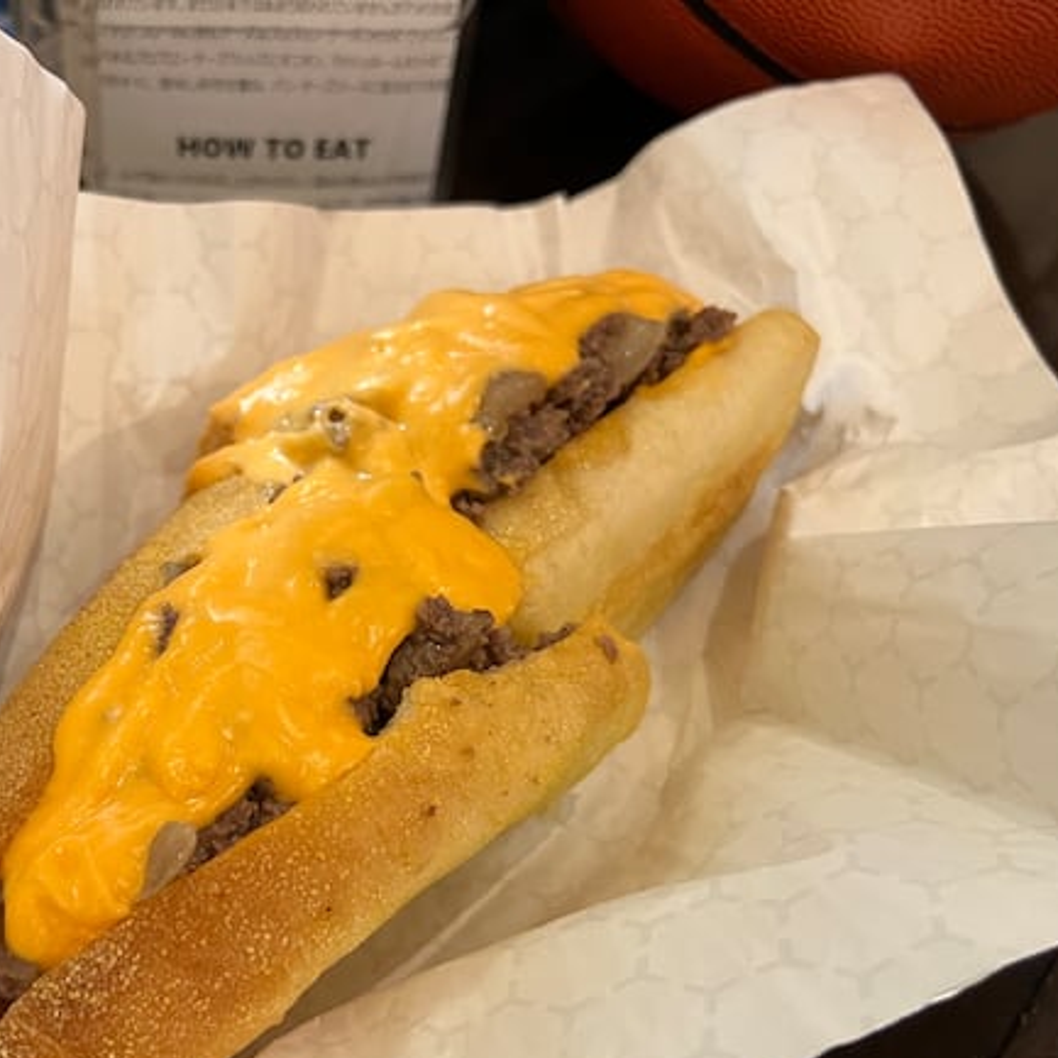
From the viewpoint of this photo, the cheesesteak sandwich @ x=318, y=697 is 39.0 centimetres away.
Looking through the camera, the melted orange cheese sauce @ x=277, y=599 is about 39.3 centimetres away.
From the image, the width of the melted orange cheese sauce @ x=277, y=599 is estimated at 4.9 centimetres.
